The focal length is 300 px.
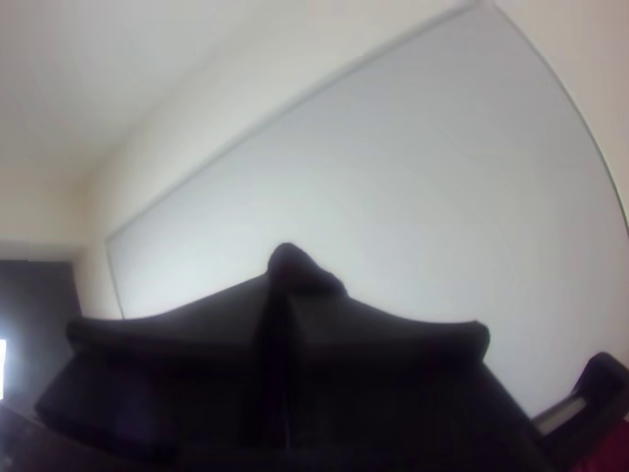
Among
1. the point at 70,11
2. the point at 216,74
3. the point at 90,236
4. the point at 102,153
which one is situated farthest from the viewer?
the point at 90,236

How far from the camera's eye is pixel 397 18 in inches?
26.01

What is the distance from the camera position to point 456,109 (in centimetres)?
64.0

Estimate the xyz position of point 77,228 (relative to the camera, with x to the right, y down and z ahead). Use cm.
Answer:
(-125.5, 0.0, 123.8)

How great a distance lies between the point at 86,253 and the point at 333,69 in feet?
5.067

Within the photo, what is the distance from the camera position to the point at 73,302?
4.479ft

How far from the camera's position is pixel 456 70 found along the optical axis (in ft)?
2.072

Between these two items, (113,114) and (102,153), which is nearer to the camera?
(113,114)

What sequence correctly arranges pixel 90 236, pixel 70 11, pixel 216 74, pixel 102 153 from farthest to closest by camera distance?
pixel 90 236 > pixel 102 153 > pixel 216 74 > pixel 70 11

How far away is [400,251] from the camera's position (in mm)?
704

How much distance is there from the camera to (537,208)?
572 millimetres

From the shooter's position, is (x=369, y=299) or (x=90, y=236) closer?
(x=369, y=299)

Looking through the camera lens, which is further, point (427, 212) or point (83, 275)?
point (83, 275)

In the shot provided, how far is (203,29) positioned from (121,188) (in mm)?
781

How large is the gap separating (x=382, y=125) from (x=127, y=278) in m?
1.172

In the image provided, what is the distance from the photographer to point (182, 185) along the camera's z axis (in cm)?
95.9

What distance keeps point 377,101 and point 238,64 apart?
0.498 m

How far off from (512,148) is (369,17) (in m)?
0.535

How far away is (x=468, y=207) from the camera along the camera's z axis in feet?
2.102

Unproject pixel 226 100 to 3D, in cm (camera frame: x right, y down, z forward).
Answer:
(-28.2, -44.2, 87.8)

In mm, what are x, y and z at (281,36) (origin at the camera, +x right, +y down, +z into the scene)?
(-90, -630, 796)

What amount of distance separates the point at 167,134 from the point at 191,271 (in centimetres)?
52.7

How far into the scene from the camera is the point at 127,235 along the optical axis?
1.106 metres
